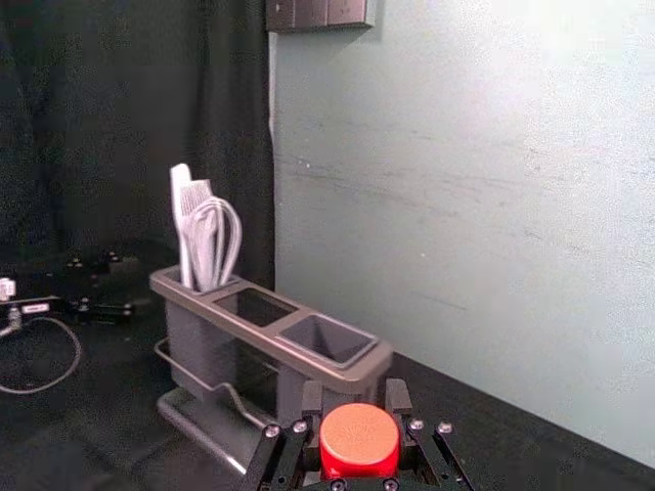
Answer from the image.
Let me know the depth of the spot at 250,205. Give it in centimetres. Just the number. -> 103.1
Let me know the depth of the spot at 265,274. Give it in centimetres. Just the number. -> 110.1
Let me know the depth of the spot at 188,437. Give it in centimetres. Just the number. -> 40.3
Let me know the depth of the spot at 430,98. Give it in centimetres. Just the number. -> 75.4
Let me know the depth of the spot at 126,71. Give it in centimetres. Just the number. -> 79.9
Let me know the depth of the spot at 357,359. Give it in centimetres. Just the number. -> 27.6
